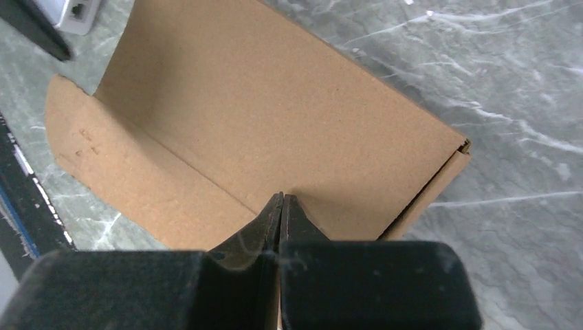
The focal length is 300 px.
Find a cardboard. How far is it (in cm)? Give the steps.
Pixel: (234, 113)
Opposite edges: (113, 55), (381, 235)
Apparent size = sqrt((381 - 113)^2 + (235 - 55)^2) = 323 px
Real size: about 16.9 cm
Depth = focal length * real size / apparent size = 300 * 16.9 / 323 = 15.7 cm
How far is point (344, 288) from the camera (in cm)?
3.1
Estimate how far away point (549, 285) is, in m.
0.166
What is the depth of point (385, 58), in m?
0.173
